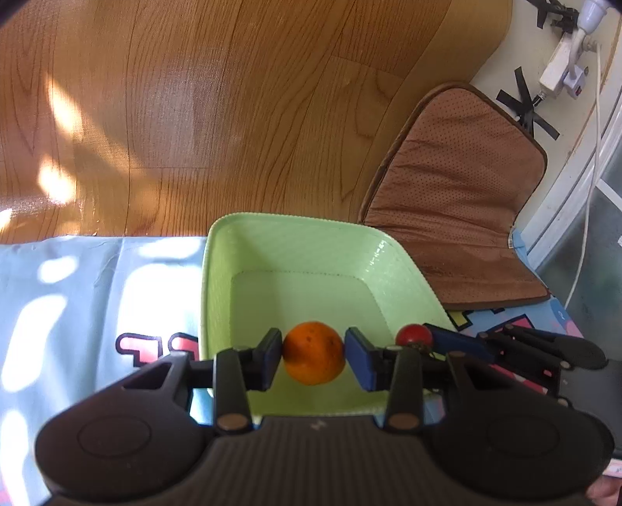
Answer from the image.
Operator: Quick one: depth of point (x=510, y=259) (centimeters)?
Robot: Approximately 44.8 cm.
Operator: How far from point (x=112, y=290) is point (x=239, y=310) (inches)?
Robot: Approximately 4.3 in.
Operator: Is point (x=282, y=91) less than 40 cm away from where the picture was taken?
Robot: Yep.
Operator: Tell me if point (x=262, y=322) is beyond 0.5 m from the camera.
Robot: Nope.
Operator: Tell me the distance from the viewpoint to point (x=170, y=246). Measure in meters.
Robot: Approximately 0.248 m.
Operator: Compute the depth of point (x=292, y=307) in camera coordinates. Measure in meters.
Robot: Approximately 0.243 m.
